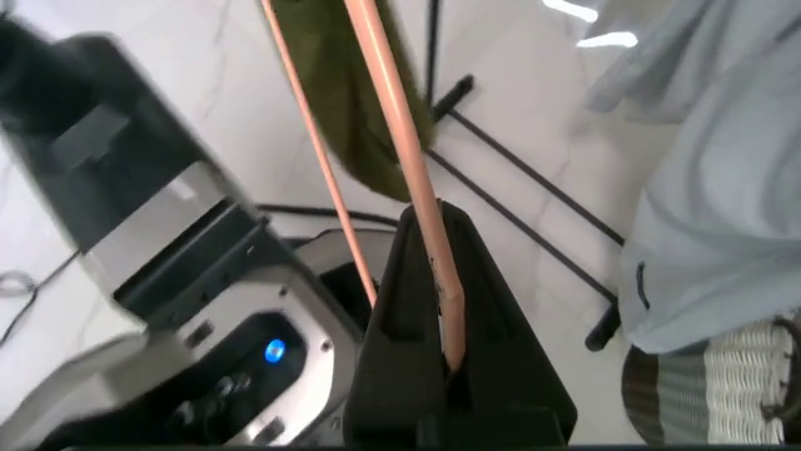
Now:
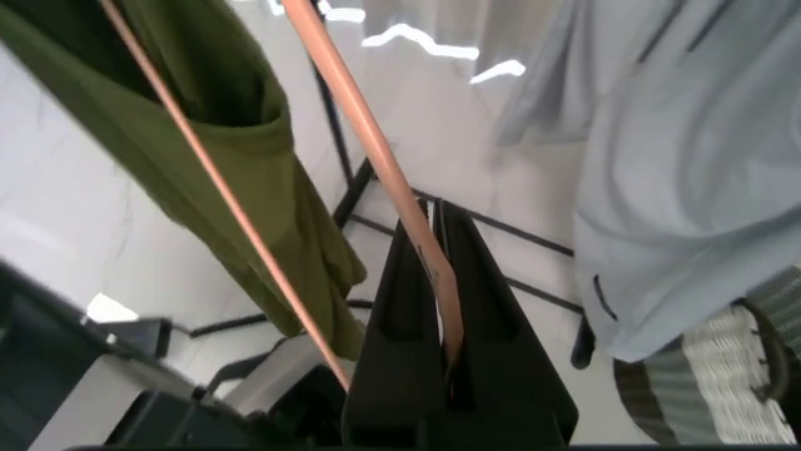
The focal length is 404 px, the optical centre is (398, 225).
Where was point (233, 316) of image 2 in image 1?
[289, 201]
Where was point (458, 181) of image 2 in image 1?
[533, 140]
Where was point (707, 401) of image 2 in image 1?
[710, 409]
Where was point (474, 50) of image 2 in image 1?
[593, 12]
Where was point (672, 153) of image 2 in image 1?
[773, 149]
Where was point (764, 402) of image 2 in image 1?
[768, 421]
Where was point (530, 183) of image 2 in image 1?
[605, 163]
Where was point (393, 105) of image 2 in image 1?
[492, 48]
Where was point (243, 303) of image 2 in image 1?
[302, 190]
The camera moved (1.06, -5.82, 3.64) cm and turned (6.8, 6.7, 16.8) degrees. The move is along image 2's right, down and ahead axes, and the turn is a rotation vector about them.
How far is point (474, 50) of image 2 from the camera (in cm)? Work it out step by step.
Same point in image 1: (593, 12)
Lens distortion: small
With the camera's turn undone = (593, 12) rotated by (-6.8, -6.7, -16.8) degrees = (474, 41)
Disparity in y = 41 - 50 = -9 px, too small to triangulate
Depth ~ 133.5 cm
